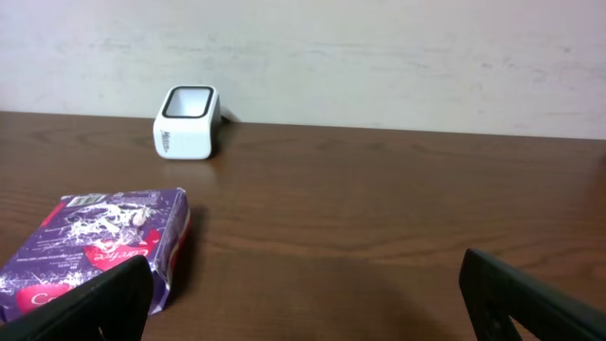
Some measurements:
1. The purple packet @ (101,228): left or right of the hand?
left
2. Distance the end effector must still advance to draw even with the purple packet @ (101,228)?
0.146 metres
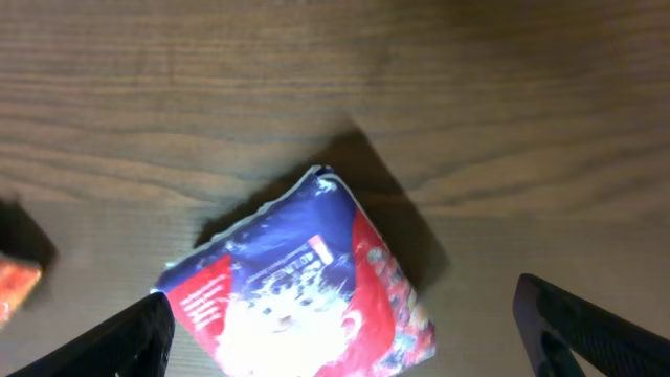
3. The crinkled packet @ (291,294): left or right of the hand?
left
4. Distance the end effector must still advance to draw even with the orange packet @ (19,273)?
0.127 metres
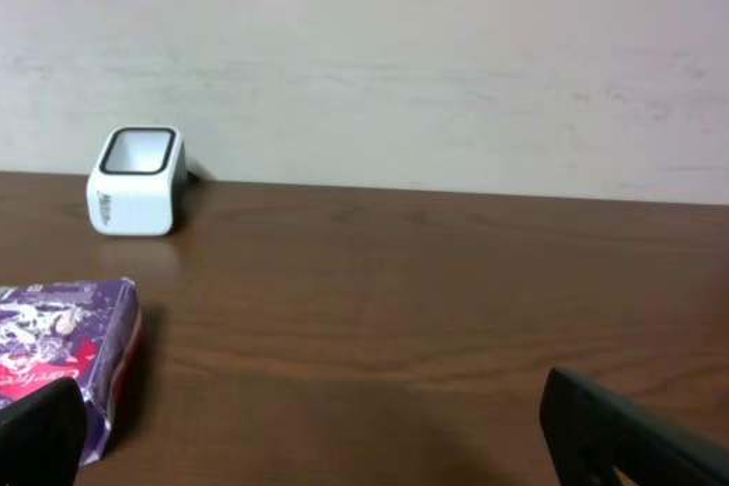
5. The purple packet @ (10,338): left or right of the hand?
left
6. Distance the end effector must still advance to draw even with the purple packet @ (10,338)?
0.146 metres
